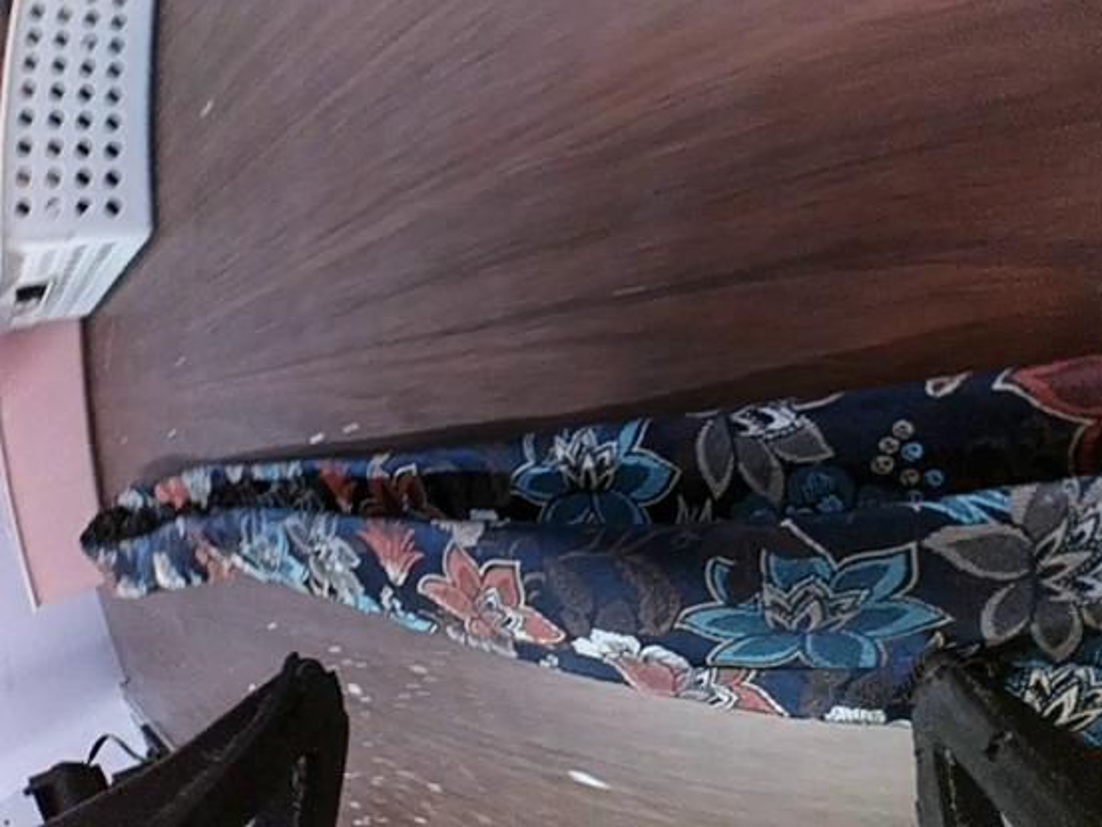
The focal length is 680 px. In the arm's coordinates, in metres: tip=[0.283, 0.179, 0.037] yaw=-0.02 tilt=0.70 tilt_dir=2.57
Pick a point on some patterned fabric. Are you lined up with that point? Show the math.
Patterned fabric: pixel (768, 558)
Going straight down, the gripper lands at: (680, 664)
Offset right in the image ≈ 0.015 m
Offset up in the image ≈ 0.022 m
Image right, in the arm's axes = (cos(yaw), sin(yaw)) = (cos(-0.02), sin(-0.02)) = (1.000, -0.020)
Image up, in the arm's axes = (-sin(yaw), cos(yaw)) = (0.020, 1.000)
Move = offset right × image right + offset up × image up = 0.015 × (1.000, -0.020) + 0.022 × (0.020, 1.000) = (0.015, 0.022) m
Target = tip + move = (0.283, 0.179) + (0.015, 0.022) = (0.298, 0.201) m
Length of the move = √(0.015² + 0.022²) = 0.027 m
Lined up (within 0.02 m)? 0.027 ≥ 0.02, so no
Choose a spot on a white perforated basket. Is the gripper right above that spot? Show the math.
White perforated basket: pixel (72, 198)
Going straight down, the gripper lands at: (680, 664)
Offset right in the image ≈ -0.292 m
Offset up in the image ≈ 0.119 m
Image right, in the arm's axes = (cos(yaw), sin(yaw)) = (cos(-0.02), sin(-0.02)) = (1.000, -0.020)
Image up, in the arm's axes = (-sin(yaw), cos(yaw)) = (0.020, 1.000)
Move = offset right × image right + offset up × image up = -0.292 × (1.000, -0.020) + 0.119 × (0.020, 1.000) = (-0.290, 0.125) m
Target = tip + move = (0.283, 0.179) + (-0.290, 0.125) = (-0.007, 0.304) m
Length of the move = √((-0.290)² + 0.125²) = 0.316 m
Lined up (within 0.02 m)? 0.316 ≥ 0.02, so no
